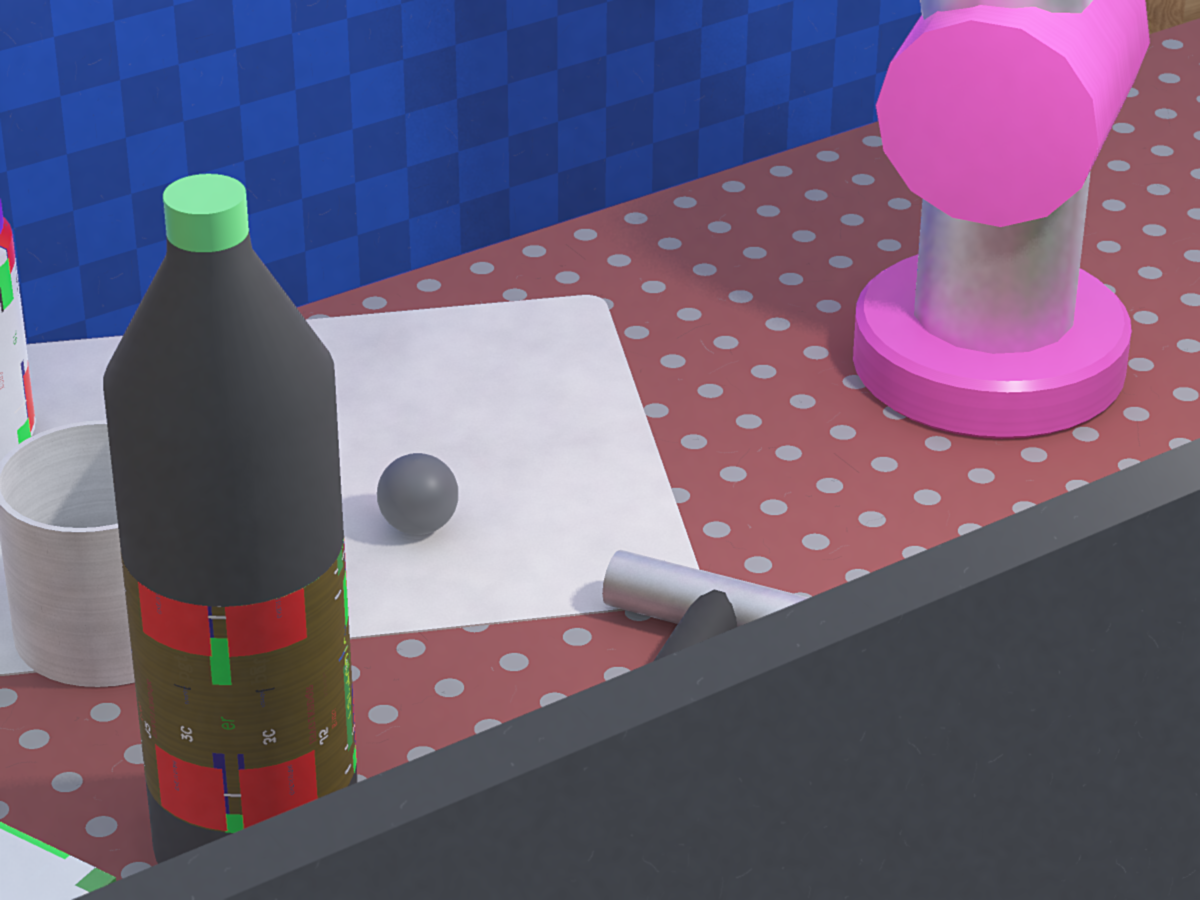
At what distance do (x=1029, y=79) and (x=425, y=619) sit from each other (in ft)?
1.259

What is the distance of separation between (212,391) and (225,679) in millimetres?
129

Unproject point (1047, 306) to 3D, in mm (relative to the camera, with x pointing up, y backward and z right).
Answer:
(73, -1488, 228)

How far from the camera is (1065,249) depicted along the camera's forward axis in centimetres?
147.4

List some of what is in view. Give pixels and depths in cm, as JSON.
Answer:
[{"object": "ball", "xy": [417, 494], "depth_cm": 139.4}]

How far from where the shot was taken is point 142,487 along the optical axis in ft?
3.602

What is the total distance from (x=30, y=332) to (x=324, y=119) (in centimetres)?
23.7

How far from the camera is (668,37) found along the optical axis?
2050mm

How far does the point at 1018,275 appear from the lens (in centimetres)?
147.1

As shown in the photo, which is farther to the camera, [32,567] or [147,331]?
[32,567]

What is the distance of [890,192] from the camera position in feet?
5.604

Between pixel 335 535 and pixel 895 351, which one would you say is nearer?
pixel 335 535

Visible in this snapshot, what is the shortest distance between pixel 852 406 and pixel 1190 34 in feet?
1.658

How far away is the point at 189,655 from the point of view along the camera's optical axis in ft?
3.721

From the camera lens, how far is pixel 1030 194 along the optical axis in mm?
1418

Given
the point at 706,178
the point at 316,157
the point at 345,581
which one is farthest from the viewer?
the point at 316,157

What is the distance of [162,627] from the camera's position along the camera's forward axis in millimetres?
1133

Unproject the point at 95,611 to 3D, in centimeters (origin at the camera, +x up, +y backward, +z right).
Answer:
(-7.2, -129.8, -22.5)
